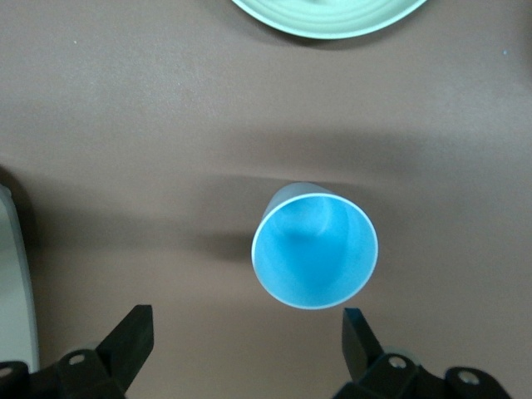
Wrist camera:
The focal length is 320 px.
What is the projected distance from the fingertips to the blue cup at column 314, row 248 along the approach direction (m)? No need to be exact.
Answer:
About 0.11 m
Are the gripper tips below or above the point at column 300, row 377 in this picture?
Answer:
Above
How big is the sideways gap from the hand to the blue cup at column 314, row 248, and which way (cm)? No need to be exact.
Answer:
Right: 5 cm
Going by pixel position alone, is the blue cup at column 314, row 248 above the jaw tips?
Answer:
Yes
